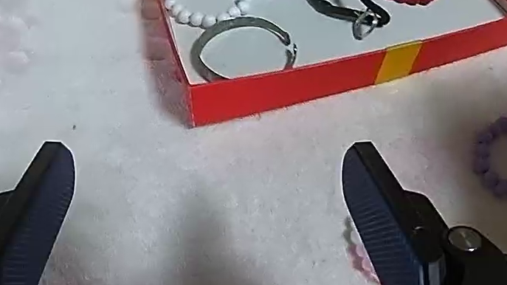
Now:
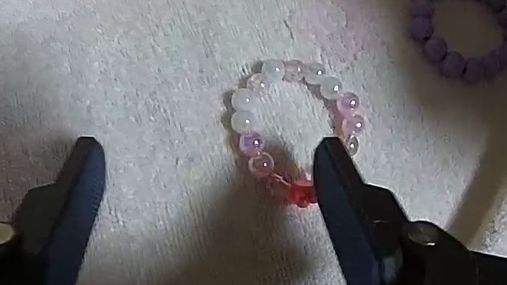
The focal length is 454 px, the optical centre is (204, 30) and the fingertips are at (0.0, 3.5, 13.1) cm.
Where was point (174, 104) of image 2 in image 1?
[311, 226]
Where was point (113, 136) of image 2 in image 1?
[270, 247]
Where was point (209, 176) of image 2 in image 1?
[335, 271]
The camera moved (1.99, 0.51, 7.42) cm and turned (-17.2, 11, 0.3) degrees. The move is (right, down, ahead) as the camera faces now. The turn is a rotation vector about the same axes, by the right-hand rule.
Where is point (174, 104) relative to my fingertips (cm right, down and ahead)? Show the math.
In image 1: (311, 226)
Lens distortion: too large to triangulate
Depth by eye ≈ 14.6 cm
Right of the camera = (x - centre x) × depth / focal length = (174 - 204) × 14.6 / 454 = -1.0 cm
Down from the camera = (y - centre y) × depth / focal length = (104 - 30) × 14.6 / 454 = 2.4 cm
Offset = (right, down, depth) - fingertips = (-1.0, 2.4, 14.6) - (0.0, 3.5, 13.1) = (-1.0, -1.1, 1.5) cm
Between the fingers? no
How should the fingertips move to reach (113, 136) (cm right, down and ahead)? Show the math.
In image 1: (270, 247)
Lens distortion: too large to triangulate
Depth by eye ≈ 13.9 cm
Right of the camera ≈ -2.9 cm
Down from the camera ≈ 3.4 cm
Offset = (right, down, depth) - fingertips = (-2.9, 3.4, 13.9) - (0.0, 3.5, 13.1) = (-2.9, -0.1, 0.8) cm
Between the fingers? maybe
